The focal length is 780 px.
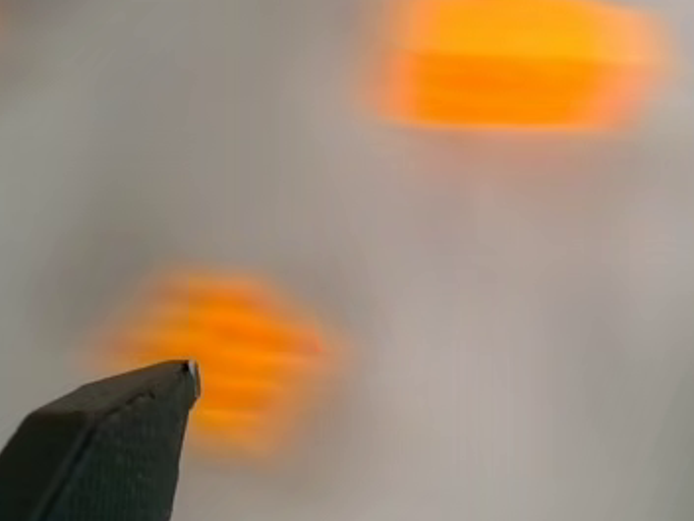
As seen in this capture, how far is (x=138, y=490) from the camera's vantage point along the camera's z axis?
0.084 meters

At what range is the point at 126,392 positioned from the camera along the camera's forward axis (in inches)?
3.40

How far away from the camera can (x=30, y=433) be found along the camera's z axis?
0.075 meters

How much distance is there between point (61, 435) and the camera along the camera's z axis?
7.4cm

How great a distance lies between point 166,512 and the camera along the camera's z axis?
0.095 metres

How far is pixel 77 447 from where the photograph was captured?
7.3 centimetres

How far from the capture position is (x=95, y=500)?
0.240 ft

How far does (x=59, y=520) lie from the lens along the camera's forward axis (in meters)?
0.067
